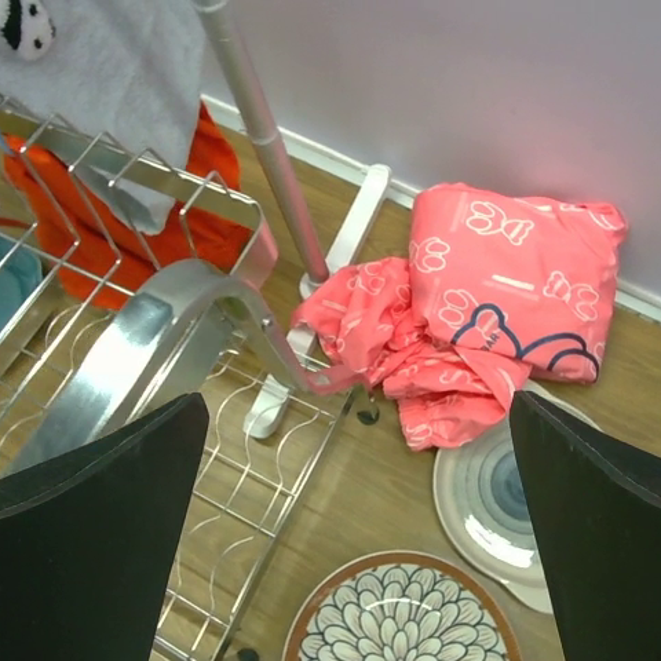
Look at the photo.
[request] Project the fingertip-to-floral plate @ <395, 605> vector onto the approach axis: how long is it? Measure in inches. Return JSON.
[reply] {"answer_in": 1.9}
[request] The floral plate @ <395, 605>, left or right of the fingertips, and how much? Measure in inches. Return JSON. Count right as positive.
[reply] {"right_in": 0.9}
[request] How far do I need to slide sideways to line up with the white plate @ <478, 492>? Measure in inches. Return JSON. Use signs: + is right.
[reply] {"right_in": 4.3}
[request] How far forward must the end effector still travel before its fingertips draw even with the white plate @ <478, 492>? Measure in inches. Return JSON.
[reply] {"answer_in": 5.6}
